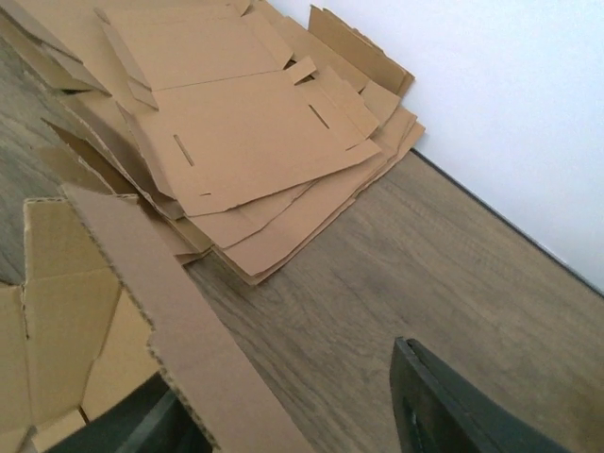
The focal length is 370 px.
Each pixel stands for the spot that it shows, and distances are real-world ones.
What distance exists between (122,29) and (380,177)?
395mm

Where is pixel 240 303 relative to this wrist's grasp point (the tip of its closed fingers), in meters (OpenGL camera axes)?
(-0.058, -0.038, -0.253)

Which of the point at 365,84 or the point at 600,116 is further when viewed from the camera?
the point at 365,84

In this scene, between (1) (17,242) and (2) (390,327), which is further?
(2) (390,327)

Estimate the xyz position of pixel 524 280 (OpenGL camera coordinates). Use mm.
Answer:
(292, -71, -476)

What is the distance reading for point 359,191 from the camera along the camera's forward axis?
18.24 inches

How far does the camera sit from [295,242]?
1.286 ft

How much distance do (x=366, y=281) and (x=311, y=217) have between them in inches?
3.67

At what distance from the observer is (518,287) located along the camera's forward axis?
0.467 m

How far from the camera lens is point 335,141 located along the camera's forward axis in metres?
0.491

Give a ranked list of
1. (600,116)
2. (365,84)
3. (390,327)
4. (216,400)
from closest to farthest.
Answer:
(216,400), (390,327), (600,116), (365,84)

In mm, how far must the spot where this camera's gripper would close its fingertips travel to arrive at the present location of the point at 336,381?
264

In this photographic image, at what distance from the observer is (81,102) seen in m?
0.407

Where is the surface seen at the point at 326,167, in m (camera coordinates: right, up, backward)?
(0.032, 0.073, -0.455)

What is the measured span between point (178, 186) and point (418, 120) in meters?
0.369

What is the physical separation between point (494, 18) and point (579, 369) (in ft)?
1.382

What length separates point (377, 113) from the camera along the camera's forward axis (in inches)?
20.77

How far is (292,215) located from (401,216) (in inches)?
5.99

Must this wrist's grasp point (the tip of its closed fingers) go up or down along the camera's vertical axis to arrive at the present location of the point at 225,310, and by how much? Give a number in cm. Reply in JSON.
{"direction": "down", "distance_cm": 4.3}

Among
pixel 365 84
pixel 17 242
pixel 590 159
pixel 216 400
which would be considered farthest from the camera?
pixel 365 84

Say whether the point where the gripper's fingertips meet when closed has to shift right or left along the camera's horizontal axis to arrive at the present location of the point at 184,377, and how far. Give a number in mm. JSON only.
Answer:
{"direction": "left", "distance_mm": 22}

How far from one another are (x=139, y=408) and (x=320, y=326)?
311mm

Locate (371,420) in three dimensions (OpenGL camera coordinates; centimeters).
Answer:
(6.3, -17.3, -32.5)

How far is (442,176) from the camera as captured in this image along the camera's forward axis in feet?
1.779

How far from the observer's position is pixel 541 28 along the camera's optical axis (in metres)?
0.403

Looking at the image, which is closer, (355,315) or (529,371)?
(355,315)

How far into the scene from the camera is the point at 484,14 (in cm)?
42.7
